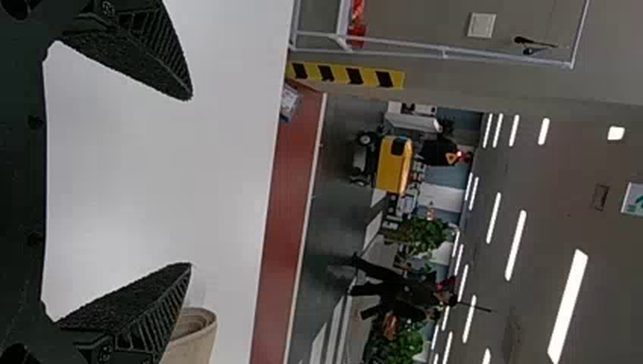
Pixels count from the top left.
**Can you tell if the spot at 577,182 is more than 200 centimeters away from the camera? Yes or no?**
yes

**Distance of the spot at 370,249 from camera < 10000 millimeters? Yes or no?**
yes

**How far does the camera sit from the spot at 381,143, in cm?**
about 459.9 centimeters

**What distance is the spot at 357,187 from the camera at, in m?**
about 5.117 meters

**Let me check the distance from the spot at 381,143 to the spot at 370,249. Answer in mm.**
about 3752 millimeters

